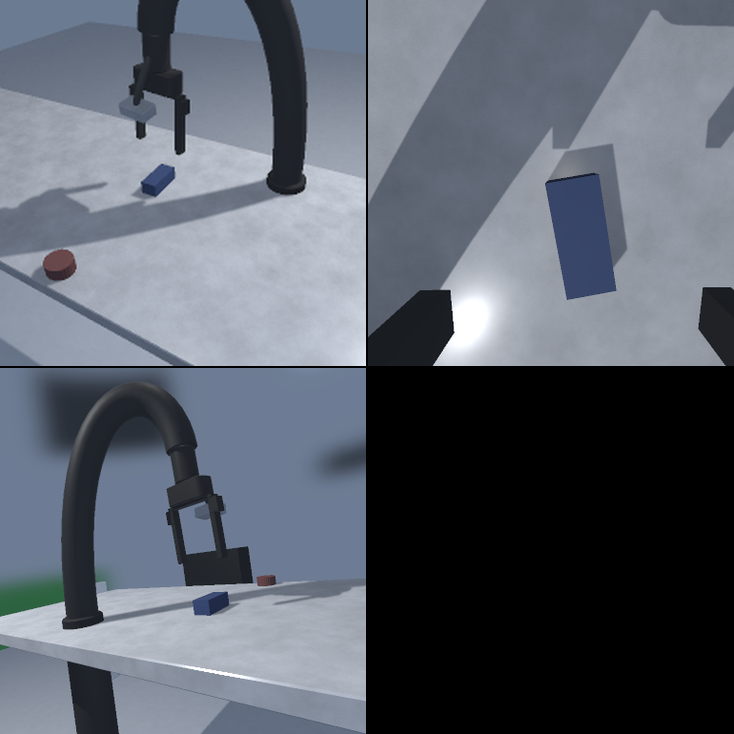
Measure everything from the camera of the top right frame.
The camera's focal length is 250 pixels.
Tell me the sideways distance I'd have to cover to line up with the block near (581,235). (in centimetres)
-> right by 0.5 cm
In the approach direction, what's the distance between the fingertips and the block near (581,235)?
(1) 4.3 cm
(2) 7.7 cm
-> (2)
